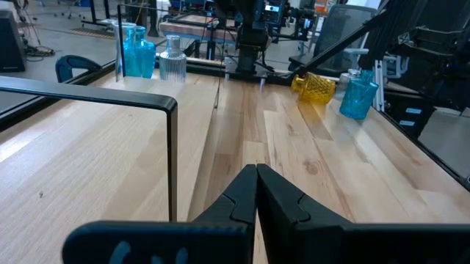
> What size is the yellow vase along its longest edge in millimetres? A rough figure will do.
107 mm
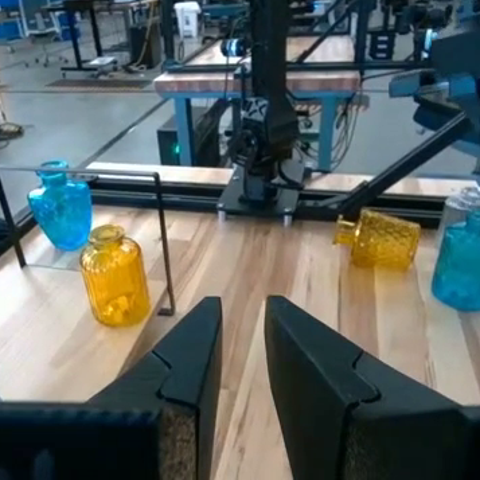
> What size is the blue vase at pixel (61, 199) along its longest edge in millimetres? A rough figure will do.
115 mm
